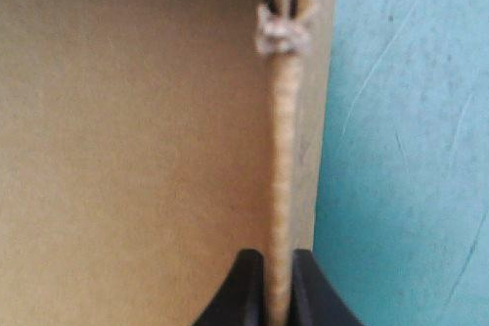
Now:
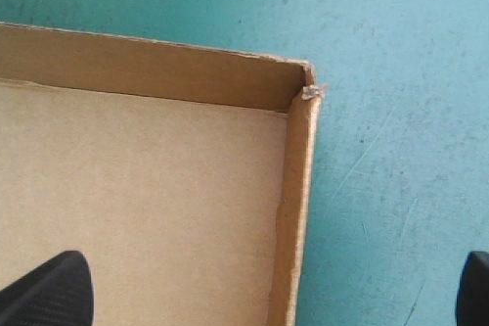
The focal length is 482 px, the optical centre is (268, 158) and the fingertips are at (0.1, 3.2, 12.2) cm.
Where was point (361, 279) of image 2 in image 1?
[398, 213]
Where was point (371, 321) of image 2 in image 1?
[415, 269]
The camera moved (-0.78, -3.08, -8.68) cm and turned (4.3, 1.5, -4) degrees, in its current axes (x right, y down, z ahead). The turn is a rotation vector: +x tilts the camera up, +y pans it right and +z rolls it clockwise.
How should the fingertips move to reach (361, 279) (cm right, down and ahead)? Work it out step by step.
Same point in image 1: (398, 213)
Lens distortion: small
Without the rotation = (398, 213) rotated by (-4.3, -1.5, 4) degrees = (381, 258)
Parallax in y = 258 − 279 = -21 px
Pixels from centre = 258 − 158 = 100 px
Depth = (focal length × move down − pixels from centre × move ahead) ÷ parallax = (482 × (-3.08) − 100 × (-8.68)) ÷ (-21) = (-1484.56 − (-868)) ÷ (-21) = -616.56 ÷ (-21) = 29.4 cm
Right of the camera = (x − centre x) × depth ÷ focal length = (361 − 268) × 29.4 ÷ 482 = 5.7 cm
Down from the camera = (y − centre y) × depth ÷ focal length = (279 − 158) × 29.4 ÷ 482 = 7.4 cm
Offset = (right, down, depth) − fingertips = (5.7, 7.4, 29.4) − (0.1, 3.2, 12.2) = (5.6, 4.2, 17.2) cm
Between the fingers? no
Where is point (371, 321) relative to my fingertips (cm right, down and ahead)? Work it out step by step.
Same point in image 1: (415, 269)
Lens distortion: small
Without the rotation = (415, 269) rotated by (-4.3, -1.5, 4) degrees = (395, 317)
Parallax in x = 395 − 371 = 24 px
Pixels from centre = 395 − 268 = 127 px
Depth = (focal length × move right − pixels from centre × move ahead) ÷ parallax = (482 × (-0.78) − 127 × (-8.68)) ÷ 24 = (-375.96 − (-1102.36)) ÷ 24 = 726.4 ÷ 24 = 30.3 cm
Right of the camera = (x − centre x) × depth ÷ focal length = (371 − 268) × 30.3 ÷ 482 = 6.5 cm
Down from the camera = (y − centre y) × depth ÷ focal length = (321 − 158) × 30.3 ÷ 482 = 10.2 cm
Offset = (right, down, depth) − fingertips = (6.5, 10.2, 30.3) − (0.1, 3.2, 12.2) = (6.4, 7.0, 18.1) cm
Between the fingers? no
